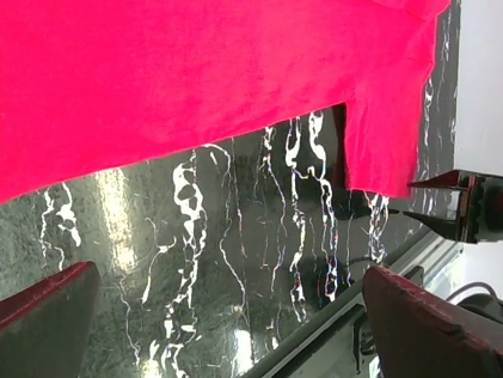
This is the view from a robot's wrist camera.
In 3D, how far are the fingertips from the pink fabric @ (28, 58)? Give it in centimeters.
It's 16.9 centimeters.
